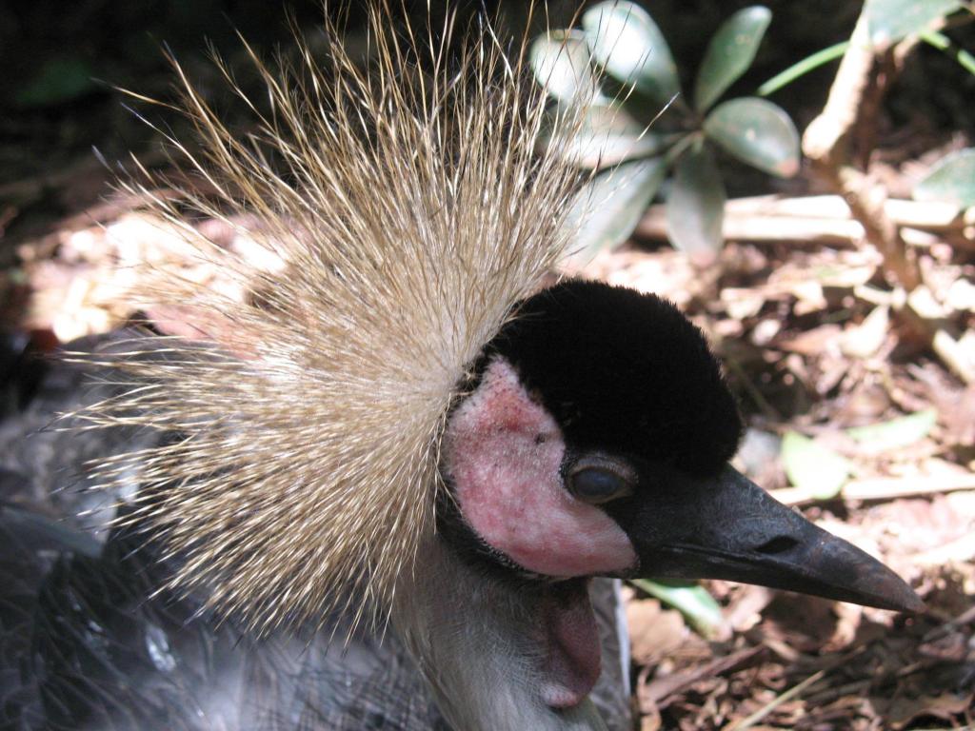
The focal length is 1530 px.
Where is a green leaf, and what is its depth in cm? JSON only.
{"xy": [603, 138], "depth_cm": 51.1}
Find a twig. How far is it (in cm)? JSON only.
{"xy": [814, 219], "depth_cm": 69.0}
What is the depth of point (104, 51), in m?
0.888
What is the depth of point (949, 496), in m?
0.574
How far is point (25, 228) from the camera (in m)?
0.818
